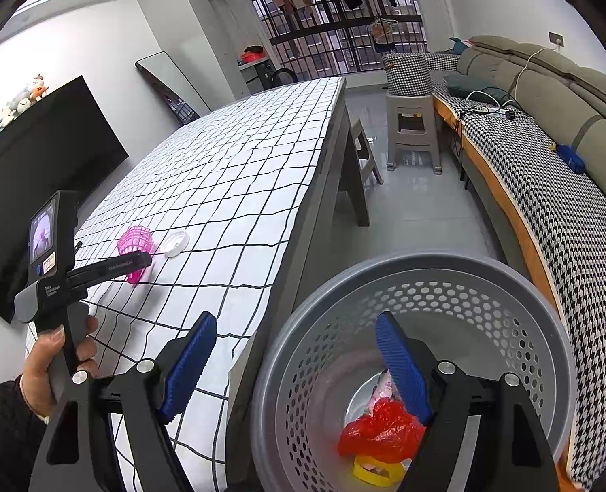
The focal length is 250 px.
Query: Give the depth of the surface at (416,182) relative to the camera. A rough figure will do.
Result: 138 centimetres
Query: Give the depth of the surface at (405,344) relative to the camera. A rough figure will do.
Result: 9 centimetres
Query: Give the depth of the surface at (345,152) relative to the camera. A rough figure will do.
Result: 98 centimetres
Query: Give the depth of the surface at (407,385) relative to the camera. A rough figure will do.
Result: 7 centimetres
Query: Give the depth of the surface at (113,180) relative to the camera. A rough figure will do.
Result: 137 centimetres
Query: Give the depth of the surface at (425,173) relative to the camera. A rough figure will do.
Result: 140 centimetres
